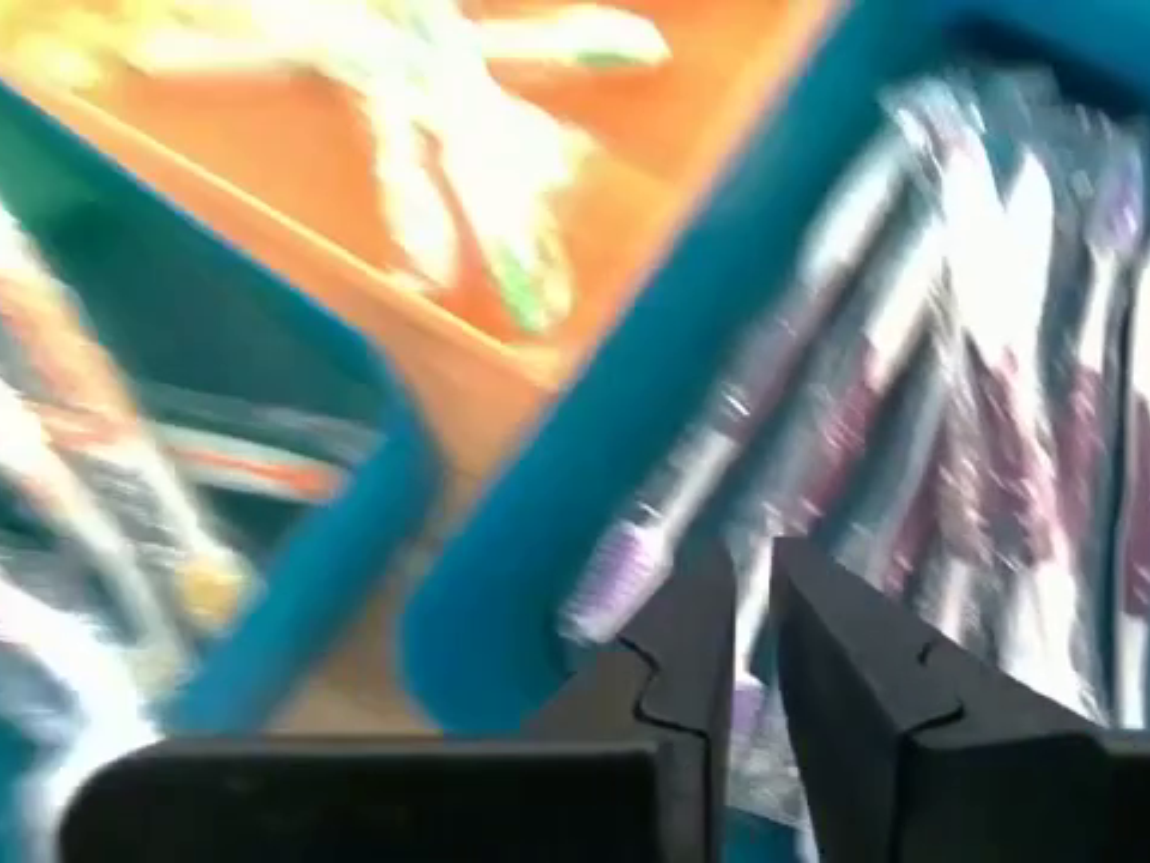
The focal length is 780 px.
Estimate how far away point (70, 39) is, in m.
0.257
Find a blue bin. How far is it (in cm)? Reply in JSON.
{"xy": [219, 334], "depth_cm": 21.3}
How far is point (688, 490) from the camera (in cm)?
20.9
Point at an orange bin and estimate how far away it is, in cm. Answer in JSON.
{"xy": [250, 145], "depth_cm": 25.1}
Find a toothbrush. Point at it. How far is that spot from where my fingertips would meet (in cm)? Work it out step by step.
Where the fingertips would meet: pixel (764, 563), depth ≈ 10.9 cm
Toothbrush: pixel (633, 554), depth ≈ 20.1 cm
Ahead = object depth − fingertip depth = 20.1 − 10.9 = 9.2 cm
Right of the fingertips ≈ -2.5 cm
Down from the fingertips ≈ 1.3 cm
Straight-line distance = √(ahead² + right² + down²) = √(9.2² + (-2.5)² + 1.3²) = 9.6 cm
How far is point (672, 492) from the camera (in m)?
0.208
